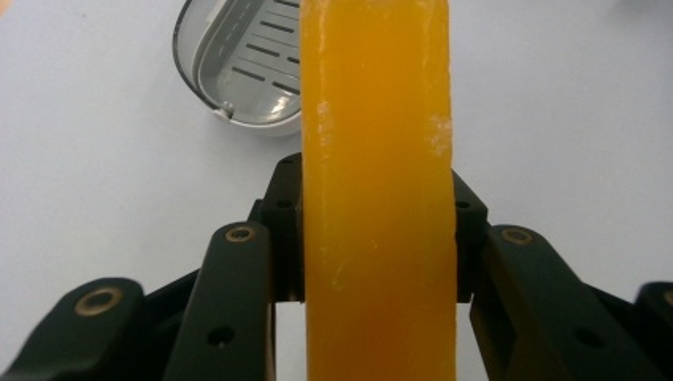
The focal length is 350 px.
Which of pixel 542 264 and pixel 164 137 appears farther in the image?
pixel 164 137

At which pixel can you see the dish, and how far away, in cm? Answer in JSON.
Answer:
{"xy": [238, 67], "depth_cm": 18.3}

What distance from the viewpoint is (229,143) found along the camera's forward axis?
223mm

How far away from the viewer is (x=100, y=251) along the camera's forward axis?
0.217 m

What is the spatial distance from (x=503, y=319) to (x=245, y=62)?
0.556 ft

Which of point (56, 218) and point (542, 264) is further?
point (56, 218)

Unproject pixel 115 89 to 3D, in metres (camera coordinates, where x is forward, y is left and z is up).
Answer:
(0.233, 0.151, 0.069)

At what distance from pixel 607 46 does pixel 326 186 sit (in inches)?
9.55

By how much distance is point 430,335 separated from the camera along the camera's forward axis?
76 millimetres

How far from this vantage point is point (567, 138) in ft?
0.689

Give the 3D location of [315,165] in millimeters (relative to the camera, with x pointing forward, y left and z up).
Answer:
(75, 5, 5)

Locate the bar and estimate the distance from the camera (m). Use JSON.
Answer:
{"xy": [378, 191], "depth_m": 0.075}

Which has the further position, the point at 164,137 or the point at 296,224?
the point at 164,137

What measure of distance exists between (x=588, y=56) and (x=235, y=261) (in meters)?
0.254

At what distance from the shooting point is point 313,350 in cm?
7.7

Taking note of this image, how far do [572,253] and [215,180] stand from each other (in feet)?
0.725

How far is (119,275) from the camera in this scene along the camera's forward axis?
0.703 ft

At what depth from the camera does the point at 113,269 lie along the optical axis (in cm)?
21.5

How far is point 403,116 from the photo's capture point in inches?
2.95
